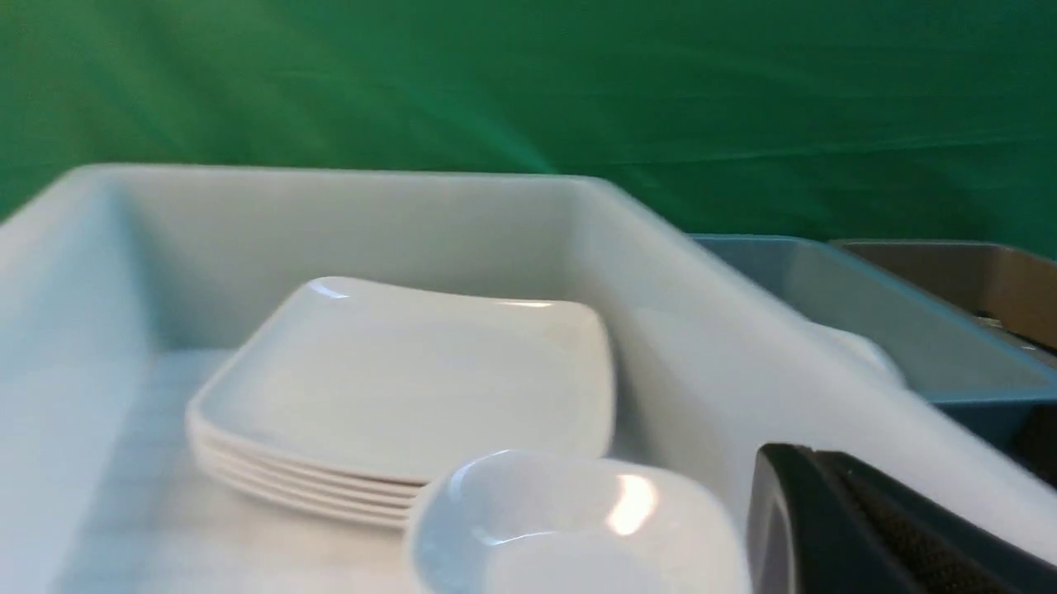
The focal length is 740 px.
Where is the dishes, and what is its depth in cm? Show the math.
Position in the image: (570, 528)
Edges: (413, 522), (732, 522)
Size in pixels = 732 − 413 = 319 px
Physical size ≈ 12.6 cm
Depth = focal length × physical size / size in pixels = 740 × 12.6 / 319 = 29.2 cm
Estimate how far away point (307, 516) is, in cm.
40.7
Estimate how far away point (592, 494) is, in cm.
32.9
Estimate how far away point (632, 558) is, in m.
0.309
